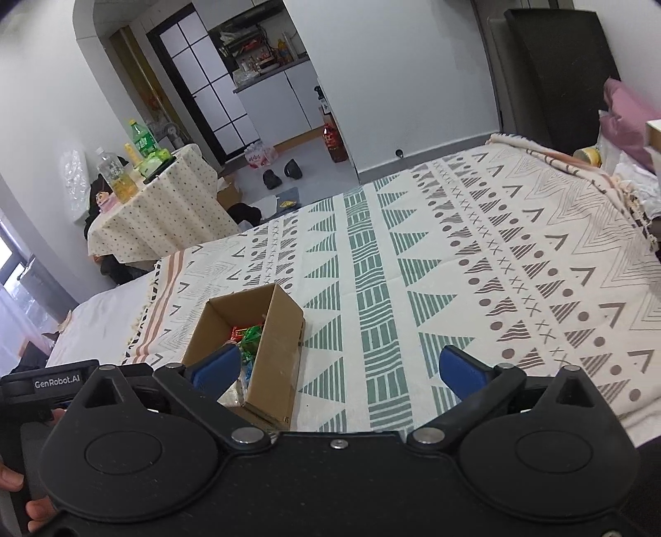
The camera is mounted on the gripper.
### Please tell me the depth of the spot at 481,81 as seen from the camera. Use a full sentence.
The range from the camera to the spot at 481,81 is 130 cm.

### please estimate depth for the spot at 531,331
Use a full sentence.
In camera coordinates, the spot at 531,331 has a depth of 33 cm.

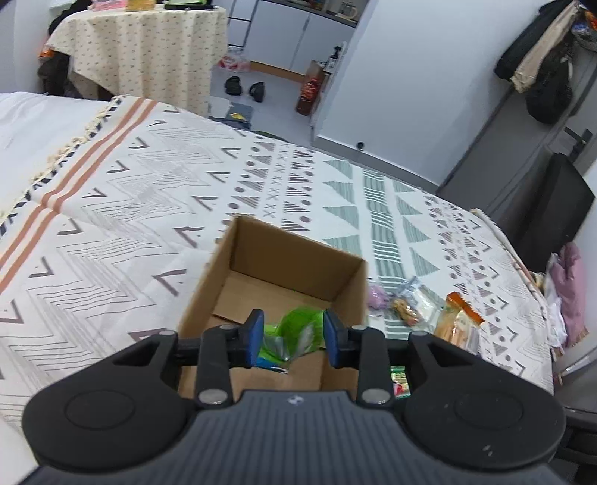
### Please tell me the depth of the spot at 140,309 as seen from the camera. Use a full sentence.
The range from the camera to the spot at 140,309 is 27 cm.

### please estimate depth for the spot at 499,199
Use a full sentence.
In camera coordinates, the spot at 499,199 has a depth of 111 cm.

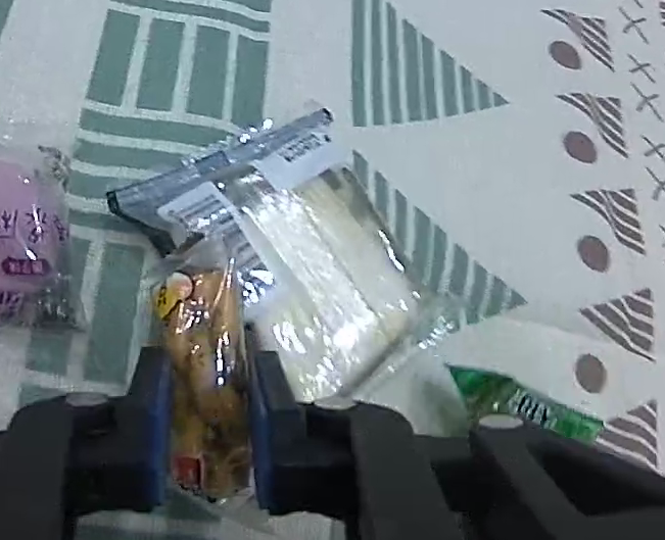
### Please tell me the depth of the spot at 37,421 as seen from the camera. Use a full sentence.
The range from the camera to the spot at 37,421 is 9 cm.

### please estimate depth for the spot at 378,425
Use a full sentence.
In camera coordinates, the spot at 378,425 has a depth of 10 cm.

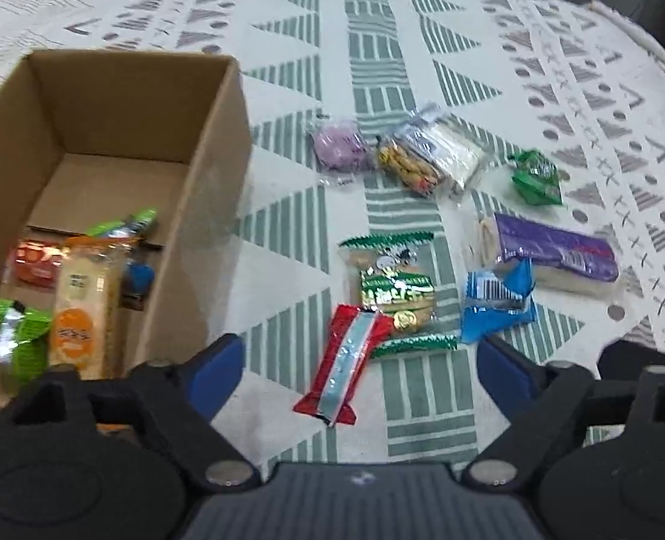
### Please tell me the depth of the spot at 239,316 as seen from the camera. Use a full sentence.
The range from the camera to the spot at 239,316 is 26 cm.

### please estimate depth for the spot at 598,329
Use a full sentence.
In camera coordinates, the spot at 598,329 has a depth of 28 cm.

